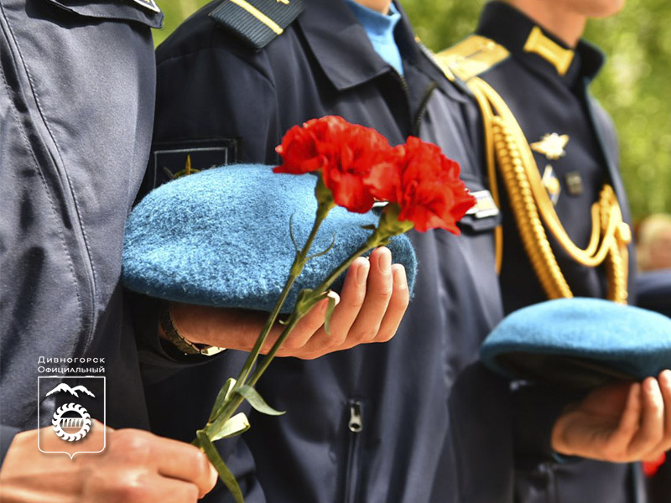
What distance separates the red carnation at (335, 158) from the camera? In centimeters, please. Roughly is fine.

102

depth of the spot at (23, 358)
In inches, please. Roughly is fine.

41

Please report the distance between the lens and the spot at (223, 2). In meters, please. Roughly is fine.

1.38

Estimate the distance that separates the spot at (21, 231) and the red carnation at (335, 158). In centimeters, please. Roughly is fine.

24

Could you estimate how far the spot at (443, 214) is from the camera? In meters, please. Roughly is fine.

1.02

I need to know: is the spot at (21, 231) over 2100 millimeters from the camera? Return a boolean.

false

